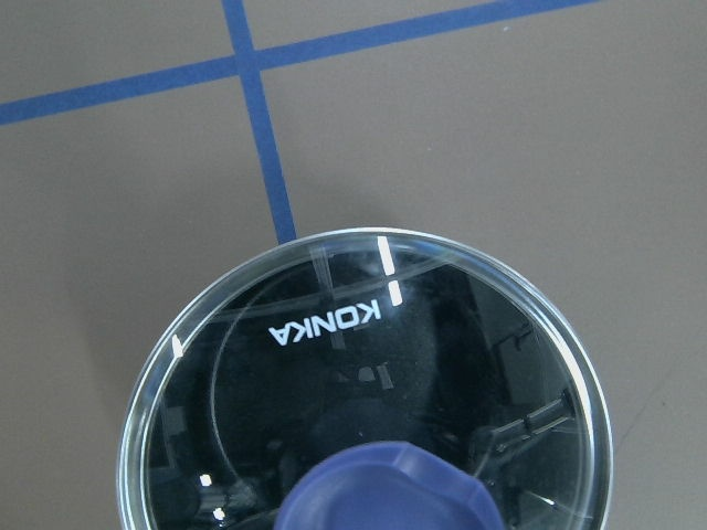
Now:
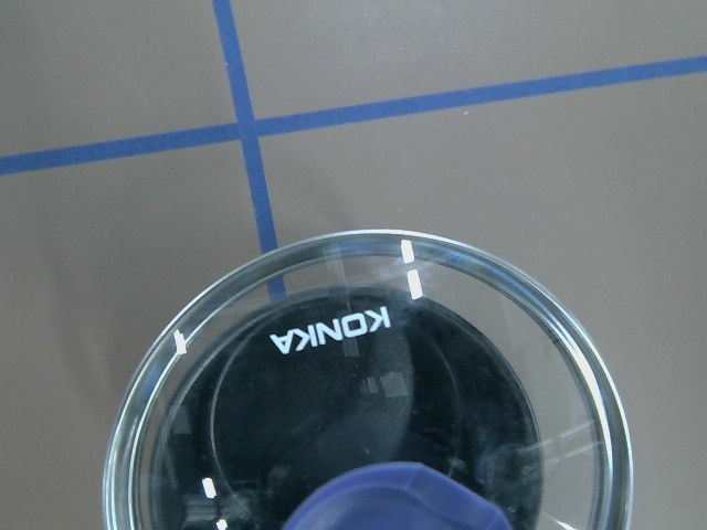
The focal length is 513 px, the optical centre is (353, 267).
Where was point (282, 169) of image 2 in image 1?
[289, 107]
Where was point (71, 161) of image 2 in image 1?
[51, 111]
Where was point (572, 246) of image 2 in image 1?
[640, 184]
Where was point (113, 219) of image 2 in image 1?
[101, 174]
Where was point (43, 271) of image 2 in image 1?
[29, 236]
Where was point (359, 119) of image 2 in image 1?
[377, 43]
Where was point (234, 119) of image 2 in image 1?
[231, 51]
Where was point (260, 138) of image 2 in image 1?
[261, 72]
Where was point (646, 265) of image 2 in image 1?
out of view
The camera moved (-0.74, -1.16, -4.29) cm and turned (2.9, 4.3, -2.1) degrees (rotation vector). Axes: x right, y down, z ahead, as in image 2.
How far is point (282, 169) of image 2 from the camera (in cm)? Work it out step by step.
In image 1: (289, 107)
Lens distortion: small
Corrected for the turn = (289, 107) rotated by (-2.9, -4.3, 2.1) degrees = (256, 130)
Shift in y = 130 - 169 = -39 px
Pixels from centre = 130 - 267 = -137 px
Depth = (focal length * move down - pixels from centre * move ahead) / shift = (513 * (-1.16) - (-137) * (-4.29)) / (-39) = (-595.08 - 587.73) / (-39) = -1182.81 / (-39) = 30.3 cm
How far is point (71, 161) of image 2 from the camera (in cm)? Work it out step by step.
In image 1: (51, 111)
Lens distortion: small
Corrected for the turn = (51, 111) rotated by (-2.9, -4.3, 2.1) degrees = (8, 120)
Shift in x = 8 - 71 = -63 px
Pixels from centre = 8 - 353 = -345 px
Depth = (focal length * move right - pixels from centre * move ahead) / shift = (513 * (-0.74) - (-345) * (-4.29)) / (-63) = (-379.62 - 1480.05) / (-63) = -1859.67 / (-63) = 29.5 cm
